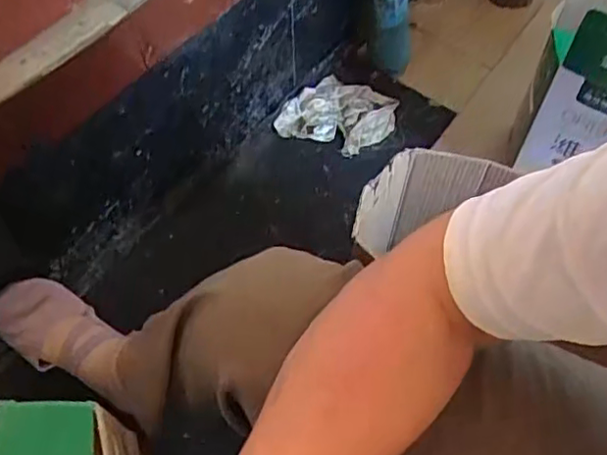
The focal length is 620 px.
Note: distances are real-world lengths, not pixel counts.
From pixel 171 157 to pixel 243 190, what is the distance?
15.4cm

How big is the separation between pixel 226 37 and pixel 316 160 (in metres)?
0.293

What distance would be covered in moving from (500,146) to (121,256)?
70.5cm

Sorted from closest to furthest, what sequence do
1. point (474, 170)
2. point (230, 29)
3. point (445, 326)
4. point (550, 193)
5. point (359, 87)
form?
1. point (550, 193)
2. point (445, 326)
3. point (474, 170)
4. point (230, 29)
5. point (359, 87)

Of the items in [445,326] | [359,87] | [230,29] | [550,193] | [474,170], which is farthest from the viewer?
[359,87]

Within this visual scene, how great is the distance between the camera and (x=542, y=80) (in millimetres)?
795

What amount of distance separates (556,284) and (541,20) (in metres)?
0.906

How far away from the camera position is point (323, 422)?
1.083 feet

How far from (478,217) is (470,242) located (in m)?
0.015

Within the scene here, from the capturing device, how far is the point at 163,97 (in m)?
0.739

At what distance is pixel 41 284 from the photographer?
0.738 meters

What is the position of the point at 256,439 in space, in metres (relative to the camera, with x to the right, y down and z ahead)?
(-0.026, 0.116, 0.340)

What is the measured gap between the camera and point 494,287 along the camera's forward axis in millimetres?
304

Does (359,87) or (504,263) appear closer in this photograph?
(504,263)

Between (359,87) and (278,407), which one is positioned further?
(359,87)

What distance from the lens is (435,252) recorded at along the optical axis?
1.098 ft

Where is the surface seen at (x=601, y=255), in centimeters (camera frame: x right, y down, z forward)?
(13.4, 1.3, 27.0)

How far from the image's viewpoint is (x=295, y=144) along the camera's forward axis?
999 mm

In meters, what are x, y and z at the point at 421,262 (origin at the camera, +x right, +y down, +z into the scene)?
(0.064, 0.019, 0.334)

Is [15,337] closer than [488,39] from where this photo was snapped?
Yes

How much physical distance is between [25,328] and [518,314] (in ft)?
1.955

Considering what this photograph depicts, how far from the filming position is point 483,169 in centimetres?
66.0

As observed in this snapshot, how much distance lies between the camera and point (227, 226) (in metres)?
0.942
